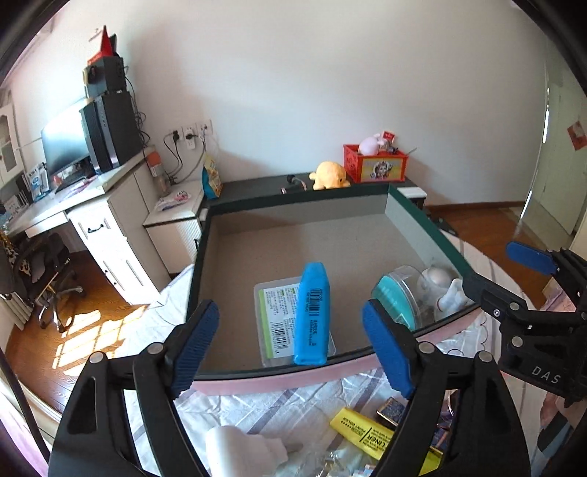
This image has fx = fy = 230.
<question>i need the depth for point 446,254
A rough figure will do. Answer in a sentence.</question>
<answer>The distance from the camera to point 446,254 is 0.21 m.</answer>
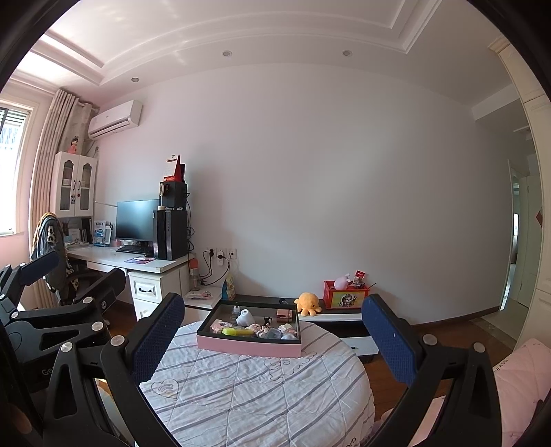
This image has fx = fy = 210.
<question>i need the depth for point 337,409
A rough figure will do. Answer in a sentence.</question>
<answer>The distance from the camera to point 337,409 is 0.29 m.</answer>
